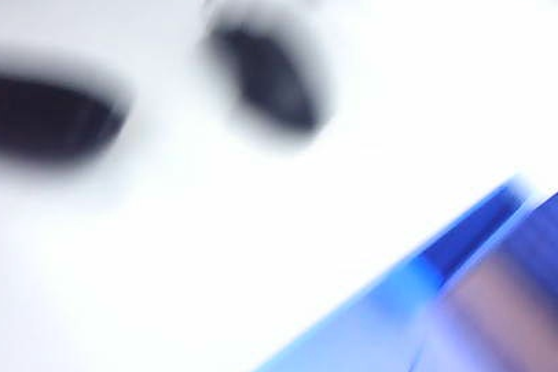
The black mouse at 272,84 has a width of 4.1 cm.
